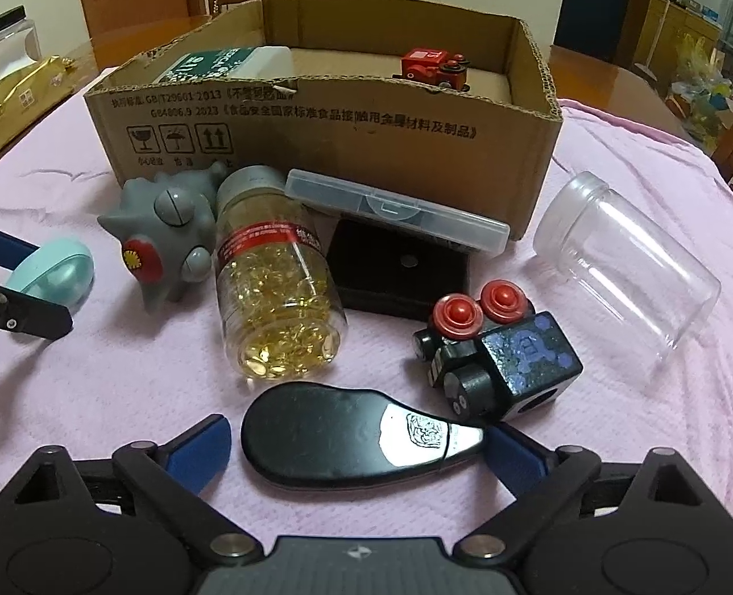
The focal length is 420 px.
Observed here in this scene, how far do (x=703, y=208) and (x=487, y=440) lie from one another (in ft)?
0.938

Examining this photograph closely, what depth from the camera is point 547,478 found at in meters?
0.076

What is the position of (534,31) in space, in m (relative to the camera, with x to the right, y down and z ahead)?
(0.797, -1.284, 1.617)

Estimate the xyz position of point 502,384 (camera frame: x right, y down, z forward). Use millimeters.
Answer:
(46, 29, 137)

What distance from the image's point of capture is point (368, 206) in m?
0.153

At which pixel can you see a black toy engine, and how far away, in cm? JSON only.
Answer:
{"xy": [493, 356], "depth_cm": 14.3}

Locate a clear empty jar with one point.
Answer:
(624, 270)

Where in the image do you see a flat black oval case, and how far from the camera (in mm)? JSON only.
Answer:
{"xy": [356, 441], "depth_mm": 135}

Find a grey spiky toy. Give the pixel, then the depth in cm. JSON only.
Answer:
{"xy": [166, 239], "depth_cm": 15.7}

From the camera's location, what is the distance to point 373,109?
0.555ft

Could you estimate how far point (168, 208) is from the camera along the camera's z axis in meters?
0.154

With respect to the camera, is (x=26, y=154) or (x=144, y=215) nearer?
(x=144, y=215)

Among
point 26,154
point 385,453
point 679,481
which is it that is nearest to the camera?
point 679,481

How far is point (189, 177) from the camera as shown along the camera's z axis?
7.54 inches

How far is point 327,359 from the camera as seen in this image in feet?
0.526

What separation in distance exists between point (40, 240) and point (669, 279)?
0.356 m

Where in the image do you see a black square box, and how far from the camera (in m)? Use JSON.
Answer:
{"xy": [402, 270], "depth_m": 0.189}

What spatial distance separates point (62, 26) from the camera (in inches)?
37.49

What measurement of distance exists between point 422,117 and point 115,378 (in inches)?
6.81

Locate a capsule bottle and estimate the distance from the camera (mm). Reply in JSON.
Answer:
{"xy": [274, 287], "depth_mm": 145}

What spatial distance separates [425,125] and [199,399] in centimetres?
14.7

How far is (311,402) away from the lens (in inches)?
5.49

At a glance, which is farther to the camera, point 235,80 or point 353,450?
point 235,80
